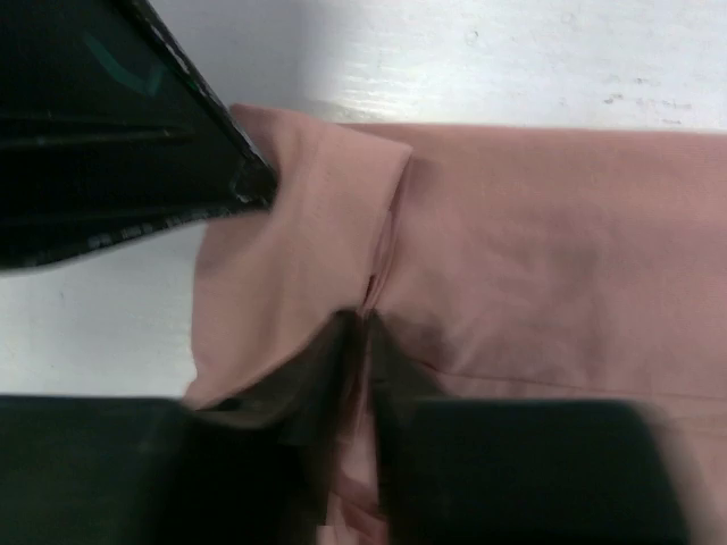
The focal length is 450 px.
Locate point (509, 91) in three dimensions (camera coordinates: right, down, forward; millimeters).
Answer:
(46, -60, 150)

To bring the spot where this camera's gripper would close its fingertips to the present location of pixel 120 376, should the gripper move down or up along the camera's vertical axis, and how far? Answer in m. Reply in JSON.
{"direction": "down", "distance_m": 0.024}

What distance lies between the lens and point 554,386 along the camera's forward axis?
14.9 centimetres

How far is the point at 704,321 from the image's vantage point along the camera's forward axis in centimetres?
14.5

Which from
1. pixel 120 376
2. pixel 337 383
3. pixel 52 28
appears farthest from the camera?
pixel 120 376

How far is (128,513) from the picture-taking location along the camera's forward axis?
3.0 centimetres

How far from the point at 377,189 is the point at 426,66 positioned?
0.153 feet

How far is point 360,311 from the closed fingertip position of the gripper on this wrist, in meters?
0.005

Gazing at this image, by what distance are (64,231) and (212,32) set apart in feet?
0.336

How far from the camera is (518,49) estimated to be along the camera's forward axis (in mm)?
148

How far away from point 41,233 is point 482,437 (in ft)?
0.316

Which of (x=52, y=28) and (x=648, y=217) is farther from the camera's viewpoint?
(x=648, y=217)

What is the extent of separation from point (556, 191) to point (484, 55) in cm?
5.2

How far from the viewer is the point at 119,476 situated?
0.031 metres

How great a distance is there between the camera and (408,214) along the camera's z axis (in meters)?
0.152

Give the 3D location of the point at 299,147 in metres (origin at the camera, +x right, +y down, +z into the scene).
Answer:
(-0.025, -0.041, 0.149)

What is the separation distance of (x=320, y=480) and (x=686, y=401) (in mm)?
125

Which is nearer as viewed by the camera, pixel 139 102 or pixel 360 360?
pixel 139 102

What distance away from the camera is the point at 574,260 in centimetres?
14.8

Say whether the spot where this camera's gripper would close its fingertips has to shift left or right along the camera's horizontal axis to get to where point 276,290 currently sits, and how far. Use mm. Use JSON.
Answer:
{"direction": "left", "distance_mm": 28}

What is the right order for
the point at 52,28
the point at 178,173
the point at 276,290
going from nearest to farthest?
the point at 52,28, the point at 178,173, the point at 276,290

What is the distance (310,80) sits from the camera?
157mm

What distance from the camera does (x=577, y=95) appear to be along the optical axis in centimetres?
14.7

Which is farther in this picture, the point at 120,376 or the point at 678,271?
the point at 120,376

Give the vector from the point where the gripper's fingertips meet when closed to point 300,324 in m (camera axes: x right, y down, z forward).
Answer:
(-0.020, 0.000, 0.006)

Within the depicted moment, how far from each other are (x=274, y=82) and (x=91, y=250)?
3.63 inches

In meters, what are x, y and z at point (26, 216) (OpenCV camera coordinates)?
(-0.070, -0.011, 0.089)
